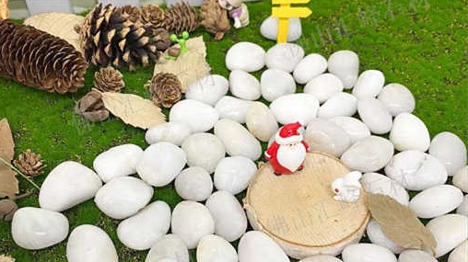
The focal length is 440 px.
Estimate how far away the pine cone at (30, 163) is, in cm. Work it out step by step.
Edge pixels: (20, 152), (41, 174)
Actual size: about 2.3 cm
Size in the image = sqrt((41 - 20)^2 + (174 - 152)^2) = 30 px
Distance = focal length * actual size / size in the image = 440 * 2.3 / 30 = 33.7 cm
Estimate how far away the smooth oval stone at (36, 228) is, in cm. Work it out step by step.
Edge pixels: (10, 228), (69, 228)
Actual size: about 4.1 cm
Size in the image = 69 - 10 = 59 px
Distance = focal length * actual size / size in the image = 440 * 4.1 / 59 = 30.6 cm
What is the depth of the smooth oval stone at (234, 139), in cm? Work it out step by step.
Edge pixels: (217, 121), (256, 160)
Actual size: about 4.5 cm
Size in the image = sqrt((256 - 217)^2 + (160 - 121)^2) = 55 px
Distance = focal length * actual size / size in the image = 440 * 4.5 / 55 = 36.0 cm
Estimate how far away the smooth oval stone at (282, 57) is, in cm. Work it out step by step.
Edge pixels: (265, 55), (304, 55)
Actual size: about 3.7 cm
Size in the image = 304 - 265 = 39 px
Distance = focal length * actual size / size in the image = 440 * 3.7 / 39 = 41.7 cm
